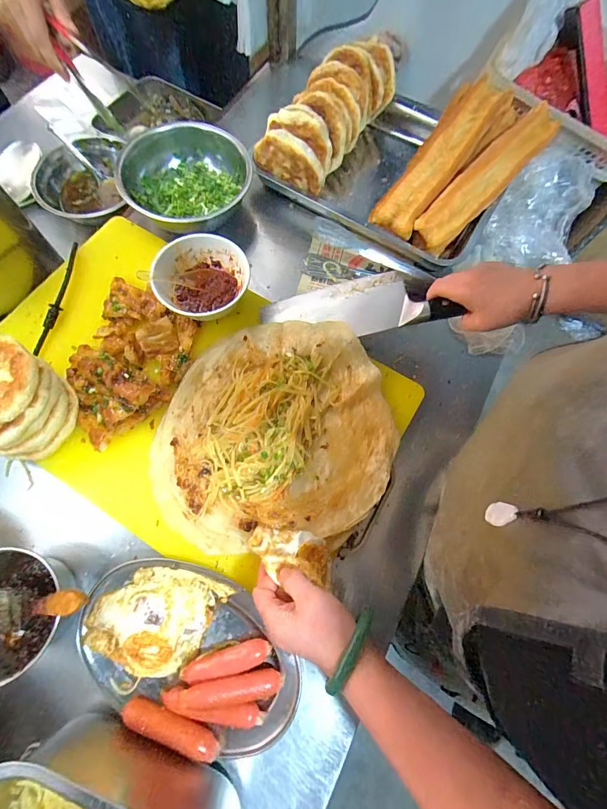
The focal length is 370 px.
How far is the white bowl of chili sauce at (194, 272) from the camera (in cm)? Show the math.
Endpoints: (149, 276), (250, 276)
True span ≈ 13.8 cm
Apparent span = 250 − 149 = 101 px
Distance from the camera = focal length × true span ÷ apparent span = 370 × 13.8 ÷ 101 = 50.6 cm
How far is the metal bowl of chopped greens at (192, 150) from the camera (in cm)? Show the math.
Endpoints: (114, 177), (252, 177)
True span ≈ 21.7 cm
Apparent span = 252 − 114 = 138 px
Distance from the camera = focal length × true span ÷ apparent span = 370 × 21.7 ÷ 138 = 58.2 cm
